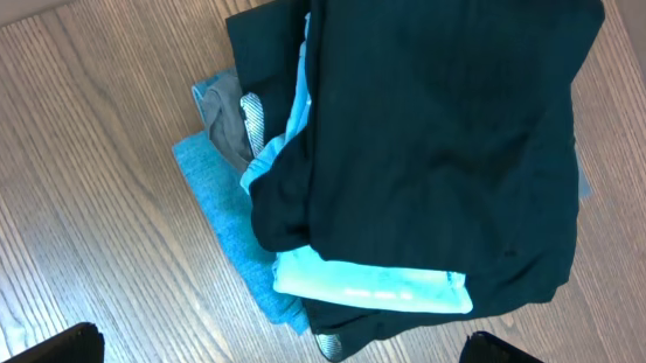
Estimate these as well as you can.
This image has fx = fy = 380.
Distance from the claw tips to the light-blue garment at (339, 281) is estimated at 19 cm.
In my own camera frame, to point at the dark fabric at (266, 28) I have to go up.
In the pointing direction, the distance still to close between the jaws and the dark fabric at (266, 28) is 24 cm.
